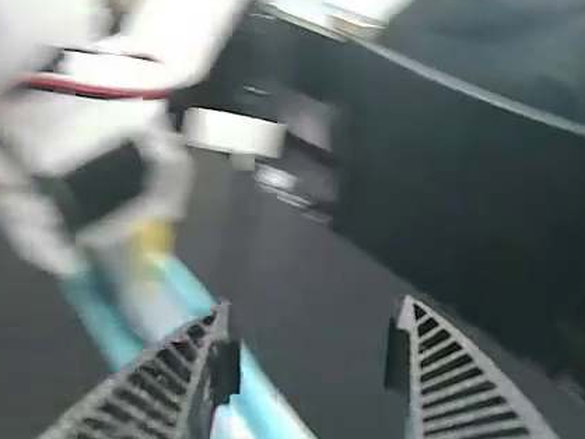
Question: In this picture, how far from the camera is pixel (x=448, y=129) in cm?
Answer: 74.4

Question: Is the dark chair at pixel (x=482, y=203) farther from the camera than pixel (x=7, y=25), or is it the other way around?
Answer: dark chair at pixel (x=482, y=203)

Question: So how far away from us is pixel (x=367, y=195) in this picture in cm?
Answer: 90.0

